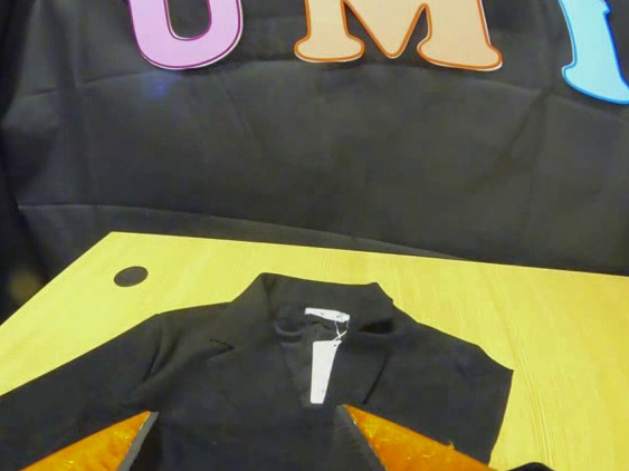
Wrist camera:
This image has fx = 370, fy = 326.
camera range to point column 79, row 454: 3 inches
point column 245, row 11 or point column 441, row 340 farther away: point column 245, row 11
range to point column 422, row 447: 4 inches
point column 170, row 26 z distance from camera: 22 inches
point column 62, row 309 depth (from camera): 16 inches
